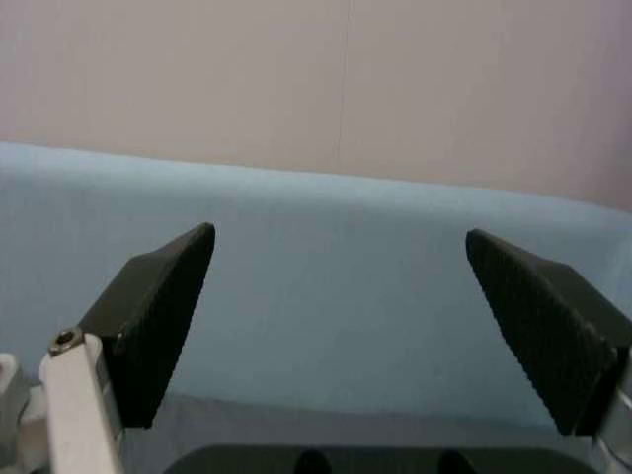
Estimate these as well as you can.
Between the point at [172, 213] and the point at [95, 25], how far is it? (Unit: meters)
About 0.244 m.
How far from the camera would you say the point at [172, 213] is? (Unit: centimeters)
About 32.0 cm.
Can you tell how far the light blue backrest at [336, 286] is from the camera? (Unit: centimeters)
About 32.4 cm.
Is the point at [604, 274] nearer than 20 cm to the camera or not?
No.
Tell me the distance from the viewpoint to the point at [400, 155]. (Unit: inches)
About 16.8 in.
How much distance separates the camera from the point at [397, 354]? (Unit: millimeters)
About 340 mm.
